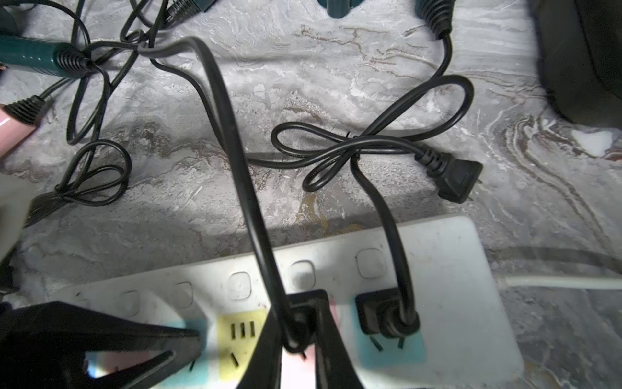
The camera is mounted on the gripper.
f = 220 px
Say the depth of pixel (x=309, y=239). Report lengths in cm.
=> roughly 16.8 cm
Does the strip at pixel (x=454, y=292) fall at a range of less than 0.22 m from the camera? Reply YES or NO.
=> YES
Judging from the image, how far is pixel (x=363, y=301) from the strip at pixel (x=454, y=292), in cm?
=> roughly 4.8 cm
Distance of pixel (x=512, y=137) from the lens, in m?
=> roughly 0.157 m
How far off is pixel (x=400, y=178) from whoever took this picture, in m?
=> roughly 0.164 m
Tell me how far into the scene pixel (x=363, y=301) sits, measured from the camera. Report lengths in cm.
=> roughly 11.9 cm
